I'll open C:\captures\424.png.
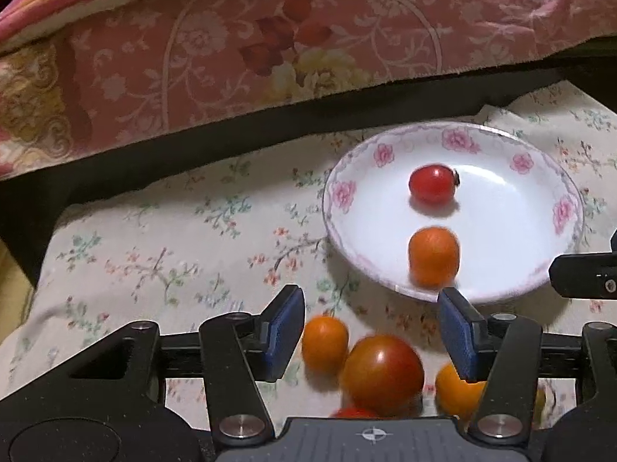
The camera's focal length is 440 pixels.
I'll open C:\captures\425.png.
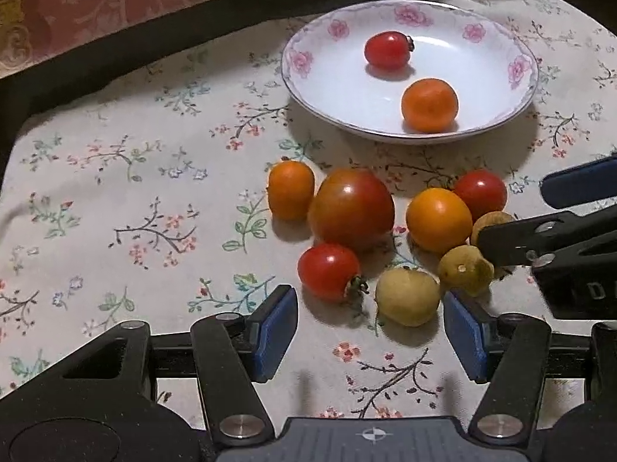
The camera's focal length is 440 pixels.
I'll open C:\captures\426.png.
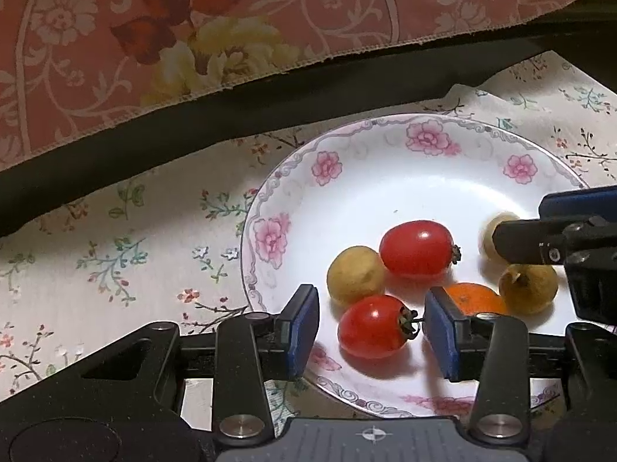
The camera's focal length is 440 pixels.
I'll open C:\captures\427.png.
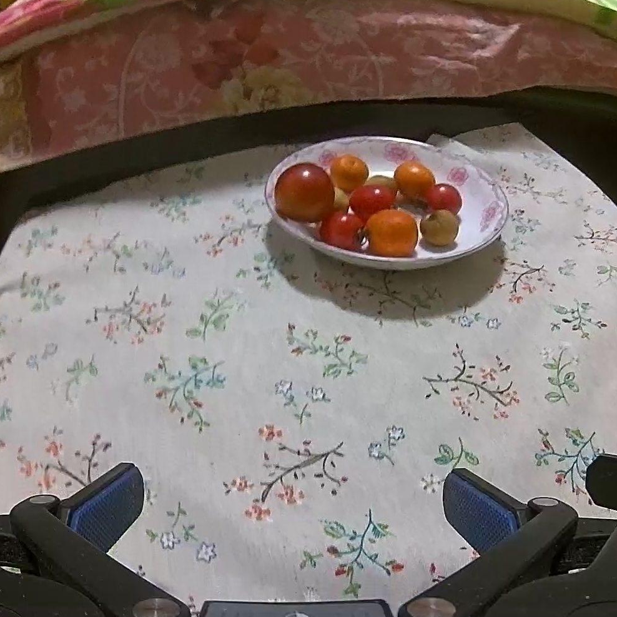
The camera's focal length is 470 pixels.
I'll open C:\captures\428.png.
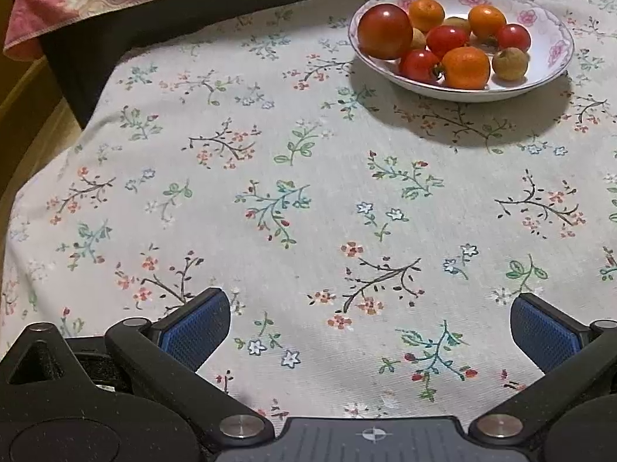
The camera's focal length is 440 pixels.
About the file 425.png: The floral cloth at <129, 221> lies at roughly 9.4 inches from the camera.
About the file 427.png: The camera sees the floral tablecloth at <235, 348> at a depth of 10.8 inches.
